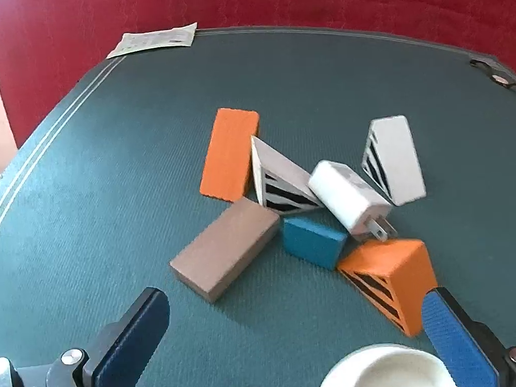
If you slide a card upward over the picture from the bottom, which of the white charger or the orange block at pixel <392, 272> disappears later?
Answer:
the white charger
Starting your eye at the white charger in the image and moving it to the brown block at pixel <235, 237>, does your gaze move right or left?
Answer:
left
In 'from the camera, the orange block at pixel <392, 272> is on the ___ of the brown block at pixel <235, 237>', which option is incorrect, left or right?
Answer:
left
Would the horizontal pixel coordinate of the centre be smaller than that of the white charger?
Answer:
yes
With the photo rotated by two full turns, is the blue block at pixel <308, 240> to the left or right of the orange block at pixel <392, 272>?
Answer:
left
